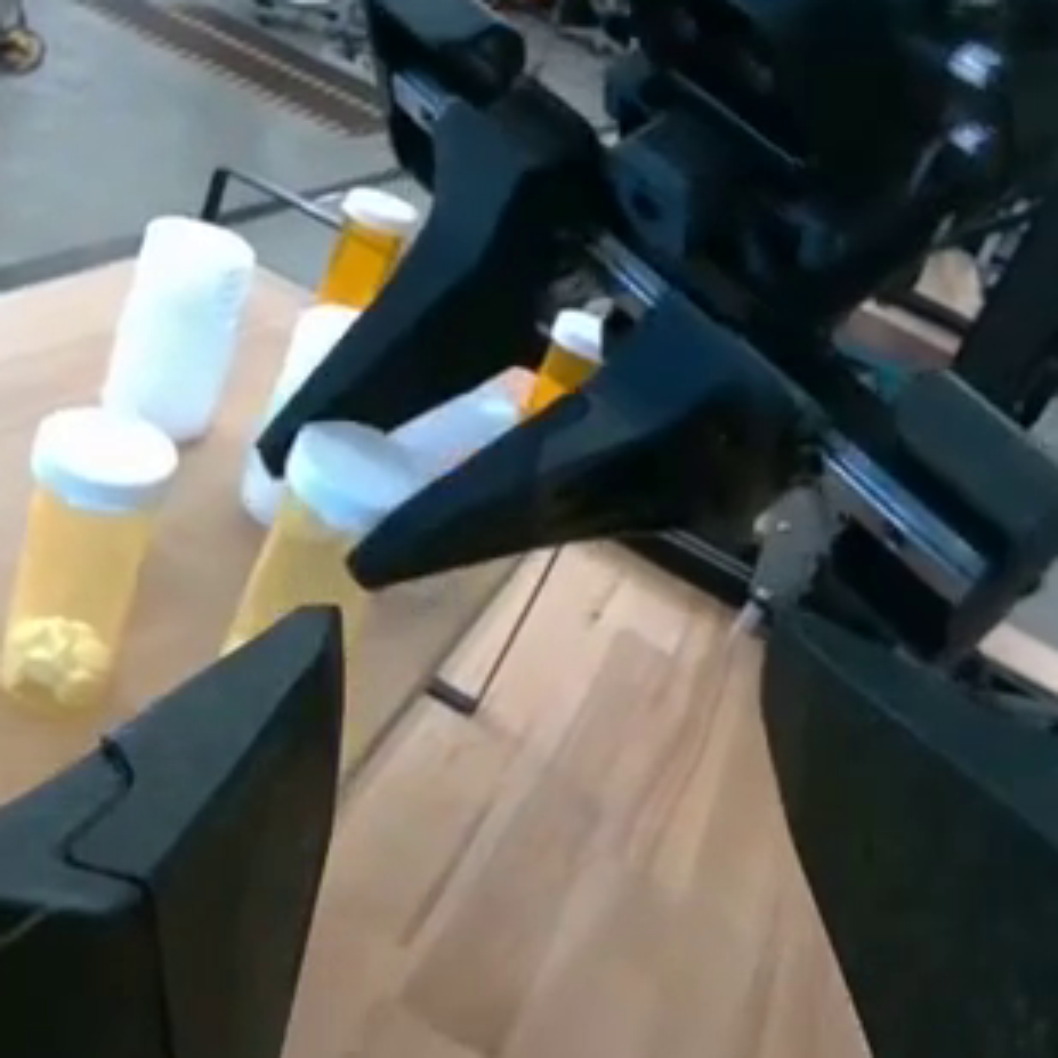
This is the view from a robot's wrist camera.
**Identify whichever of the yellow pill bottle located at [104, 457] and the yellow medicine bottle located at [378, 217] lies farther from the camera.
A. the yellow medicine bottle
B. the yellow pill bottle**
A

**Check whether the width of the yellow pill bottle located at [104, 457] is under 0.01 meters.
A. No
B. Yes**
A

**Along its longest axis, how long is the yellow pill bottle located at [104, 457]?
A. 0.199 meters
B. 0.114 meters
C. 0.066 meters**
C

